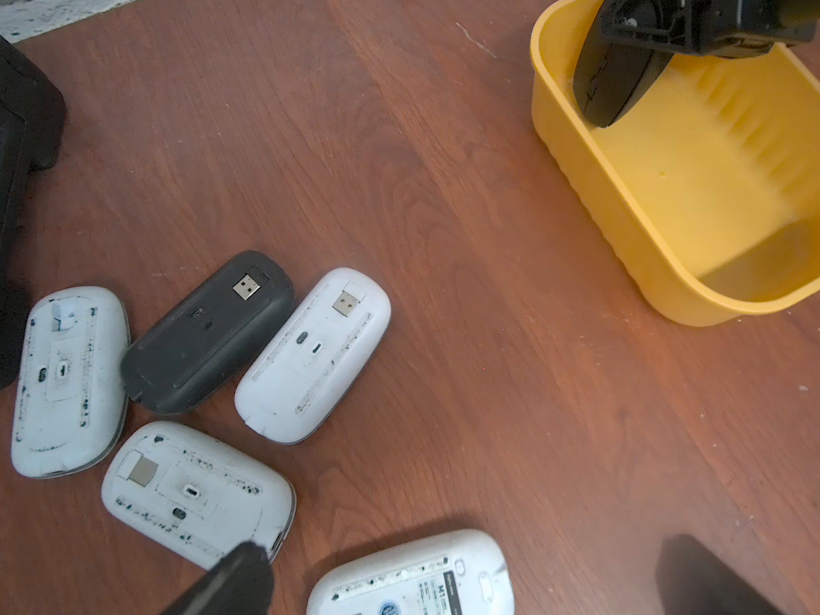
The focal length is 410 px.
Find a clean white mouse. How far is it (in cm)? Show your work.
Position in the image: (291, 388)
Edges: (281, 329), (350, 384)
Apparent size = √((350 - 281)² + (384 - 329)²) = 88 px
True size ≈ 5.4 cm
Depth = focal length · true size / apparent size = 410 · 5.4 / 88 = 25.2 cm
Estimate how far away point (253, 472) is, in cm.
23.9
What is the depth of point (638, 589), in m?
0.245
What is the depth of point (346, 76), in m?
0.360
